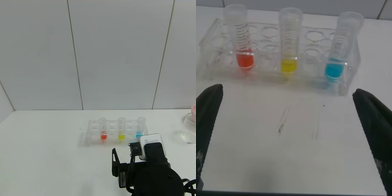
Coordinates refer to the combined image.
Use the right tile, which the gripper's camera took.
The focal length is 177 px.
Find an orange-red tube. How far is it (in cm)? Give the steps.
Location: (240, 38)
Opposite edges: (229, 40), (250, 36)
Apparent span = √((250 − 229)² + (40 − 36)²) = 21 px
Actual span ≈ 3.0 cm
Distance = focal length × actual span ÷ apparent span = 177 × 3.0 ÷ 21 = 25.3 cm
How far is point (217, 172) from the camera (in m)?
0.225
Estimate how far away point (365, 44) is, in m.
0.381
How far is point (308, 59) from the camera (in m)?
0.294
